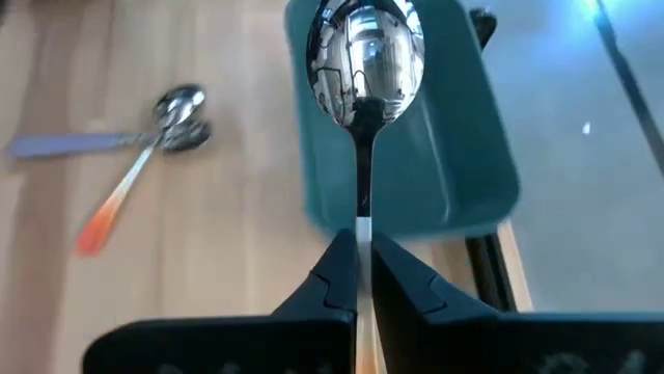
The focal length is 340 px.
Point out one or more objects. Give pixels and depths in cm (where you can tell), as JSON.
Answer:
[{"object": "mirror-bright silver-bowled spoon", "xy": [365, 47]}, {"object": "smooth teal plastic bin", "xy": [455, 156], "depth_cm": 28.8}]

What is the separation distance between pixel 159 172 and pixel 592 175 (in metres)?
1.317

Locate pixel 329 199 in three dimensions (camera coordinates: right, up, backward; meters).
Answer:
(-0.007, -0.010, -0.282)

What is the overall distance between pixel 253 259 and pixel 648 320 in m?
0.254

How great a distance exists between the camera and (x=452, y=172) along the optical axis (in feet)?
0.940

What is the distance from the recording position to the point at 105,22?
324mm

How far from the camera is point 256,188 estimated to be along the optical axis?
0.284 m

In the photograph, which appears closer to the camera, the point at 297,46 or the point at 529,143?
the point at 297,46

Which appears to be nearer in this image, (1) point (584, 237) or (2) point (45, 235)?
(2) point (45, 235)

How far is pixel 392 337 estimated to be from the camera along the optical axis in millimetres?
75

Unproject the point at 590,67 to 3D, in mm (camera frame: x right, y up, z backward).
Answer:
(959, 457, -1259)

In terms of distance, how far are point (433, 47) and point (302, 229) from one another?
0.201m

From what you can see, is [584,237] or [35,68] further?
[584,237]

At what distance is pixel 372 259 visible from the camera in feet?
0.293

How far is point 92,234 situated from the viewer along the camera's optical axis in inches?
10.22

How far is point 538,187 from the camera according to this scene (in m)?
1.084

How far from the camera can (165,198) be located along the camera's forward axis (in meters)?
0.275

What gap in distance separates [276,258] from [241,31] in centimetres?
22.7
